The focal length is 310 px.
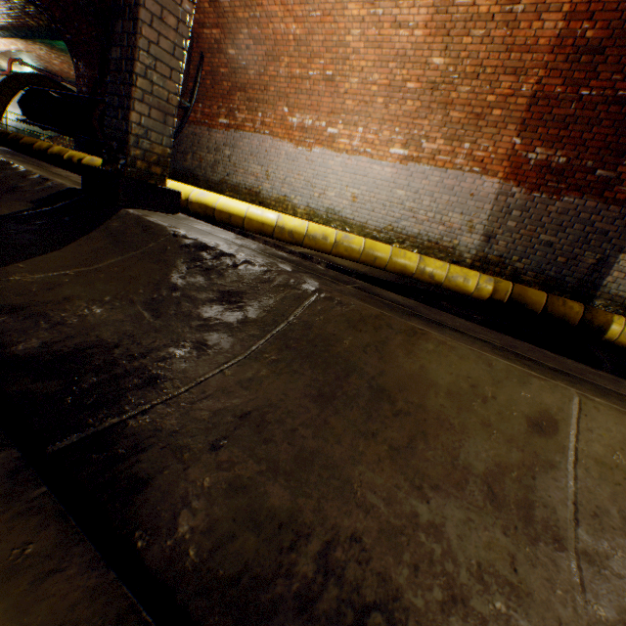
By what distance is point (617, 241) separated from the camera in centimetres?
495

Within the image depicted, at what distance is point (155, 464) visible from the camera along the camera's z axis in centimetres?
85

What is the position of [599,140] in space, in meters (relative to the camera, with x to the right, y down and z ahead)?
(4.42, -2.67, 4.84)

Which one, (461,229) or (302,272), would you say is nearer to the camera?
(302,272)

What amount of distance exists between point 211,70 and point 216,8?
4.52ft

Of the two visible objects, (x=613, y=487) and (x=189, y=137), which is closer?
(x=613, y=487)

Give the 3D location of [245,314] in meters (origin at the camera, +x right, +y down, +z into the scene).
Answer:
(-0.35, 0.01, 1.64)

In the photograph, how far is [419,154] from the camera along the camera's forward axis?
6.18 metres

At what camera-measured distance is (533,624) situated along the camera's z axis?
0.70 metres

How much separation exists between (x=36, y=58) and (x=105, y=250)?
27095 mm

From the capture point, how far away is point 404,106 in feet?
20.0

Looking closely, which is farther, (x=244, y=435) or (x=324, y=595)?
(x=244, y=435)

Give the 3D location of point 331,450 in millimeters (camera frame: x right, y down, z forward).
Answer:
(59, 451, 1028)

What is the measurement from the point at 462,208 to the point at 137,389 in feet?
20.9

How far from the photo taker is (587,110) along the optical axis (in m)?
4.79

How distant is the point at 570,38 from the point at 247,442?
677 centimetres

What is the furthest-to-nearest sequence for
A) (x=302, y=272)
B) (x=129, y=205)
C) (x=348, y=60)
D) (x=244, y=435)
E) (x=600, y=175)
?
(x=348, y=60) > (x=600, y=175) > (x=129, y=205) > (x=302, y=272) > (x=244, y=435)

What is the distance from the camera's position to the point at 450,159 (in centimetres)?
592

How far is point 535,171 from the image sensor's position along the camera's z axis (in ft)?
17.5

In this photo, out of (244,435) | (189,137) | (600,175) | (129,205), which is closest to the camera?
(244,435)

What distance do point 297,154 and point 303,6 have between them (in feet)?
8.39

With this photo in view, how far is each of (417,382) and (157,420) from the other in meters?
1.00

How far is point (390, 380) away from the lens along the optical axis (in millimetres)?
1343
